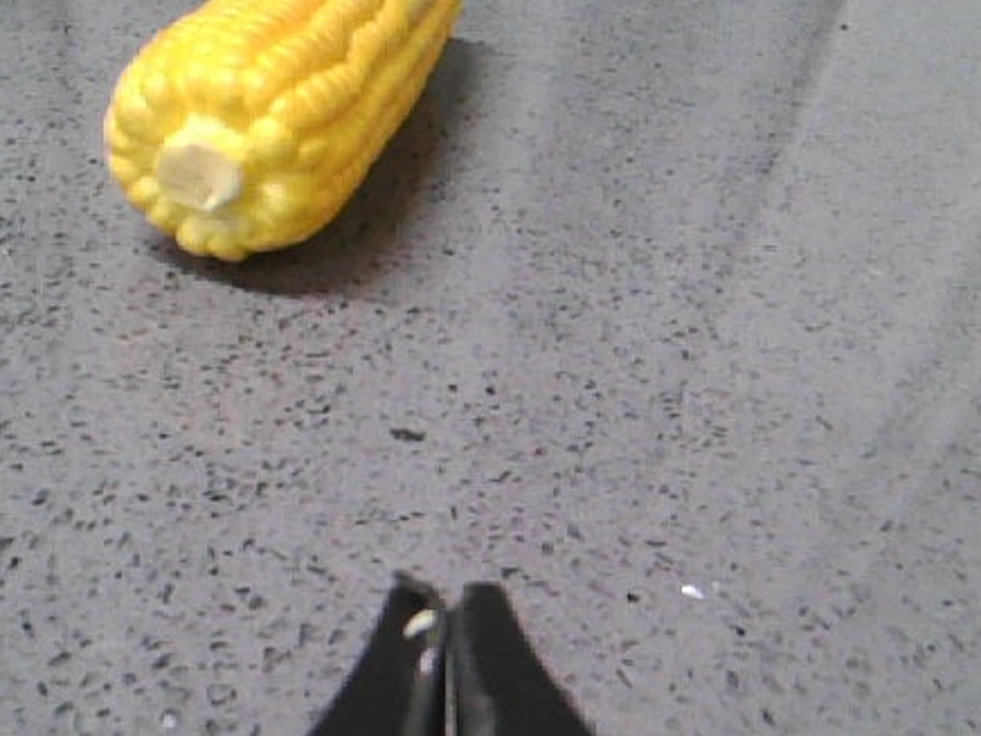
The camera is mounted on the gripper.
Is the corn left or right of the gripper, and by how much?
Maybe 3.6 centimetres left.

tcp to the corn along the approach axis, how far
Approx. 10.8 centimetres.

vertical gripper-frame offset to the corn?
That's 4.2 centimetres up, gripper frame.

